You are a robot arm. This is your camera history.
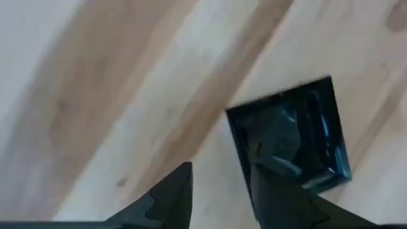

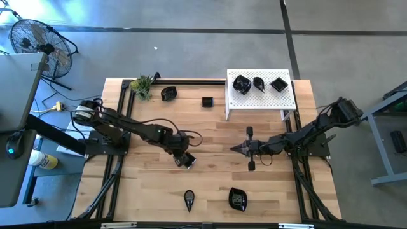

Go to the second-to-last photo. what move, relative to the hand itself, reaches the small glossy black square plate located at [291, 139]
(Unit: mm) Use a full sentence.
The move that takes the tool tip to the small glossy black square plate located at [291, 139], in its own frame, is 36 mm to the right, 10 mm up and 20 mm forward.

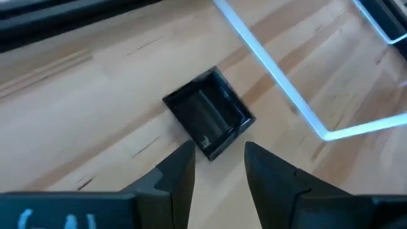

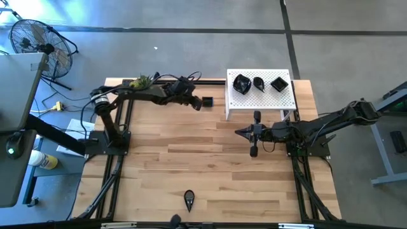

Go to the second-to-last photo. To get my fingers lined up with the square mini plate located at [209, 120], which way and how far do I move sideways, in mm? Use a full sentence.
Measured left/right from the fingertips, the square mini plate located at [209, 120] sits 6 mm to the left.

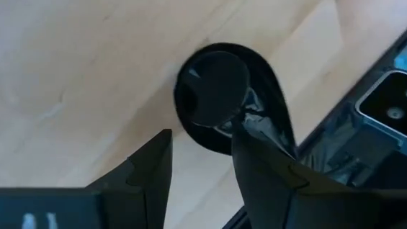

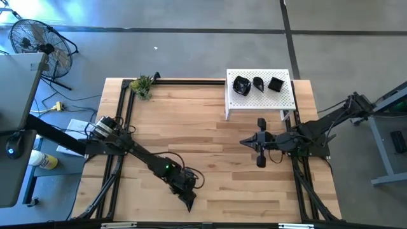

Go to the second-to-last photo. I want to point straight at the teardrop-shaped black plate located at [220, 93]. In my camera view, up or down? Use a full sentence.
For pointing at the teardrop-shaped black plate located at [220, 93], the required shift in the wrist image is up.

